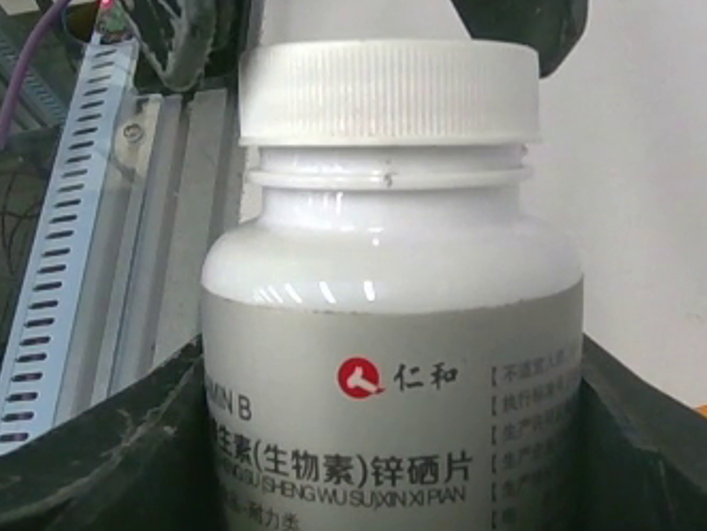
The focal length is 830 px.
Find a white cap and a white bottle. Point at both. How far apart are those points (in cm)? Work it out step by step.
White cap: at (314, 92), depth ≈ 9.5 cm
White bottle: at (395, 314), depth ≈ 9.1 cm
Offset across the image ≈ 2.7 cm
Depth offset = 9.5 - 9.1 = 0.4 cm
Distance = √(offset across the image² + depth offset²) = √(2.7² + 0.4²) = 2.7 cm
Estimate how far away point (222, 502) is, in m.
0.105
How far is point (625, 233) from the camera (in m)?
0.410
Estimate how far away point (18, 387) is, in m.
0.431
